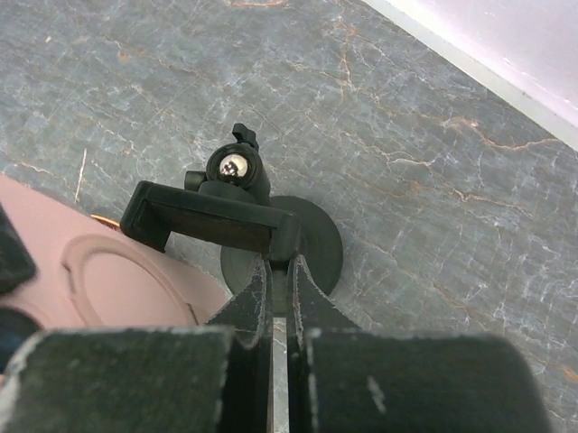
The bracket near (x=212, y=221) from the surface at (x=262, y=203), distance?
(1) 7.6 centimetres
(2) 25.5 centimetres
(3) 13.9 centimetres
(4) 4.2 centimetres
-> 4
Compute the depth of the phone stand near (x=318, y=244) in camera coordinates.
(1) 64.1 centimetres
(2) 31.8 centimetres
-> 2
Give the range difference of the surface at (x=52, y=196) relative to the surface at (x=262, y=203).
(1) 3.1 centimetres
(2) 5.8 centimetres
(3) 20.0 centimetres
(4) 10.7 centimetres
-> 3
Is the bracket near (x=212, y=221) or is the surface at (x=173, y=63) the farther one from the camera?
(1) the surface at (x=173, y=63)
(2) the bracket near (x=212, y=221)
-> 1
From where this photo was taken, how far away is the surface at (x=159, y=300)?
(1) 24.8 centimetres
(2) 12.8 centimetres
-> 2
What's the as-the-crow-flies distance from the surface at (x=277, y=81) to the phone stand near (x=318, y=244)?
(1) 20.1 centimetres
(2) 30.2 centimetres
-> 1
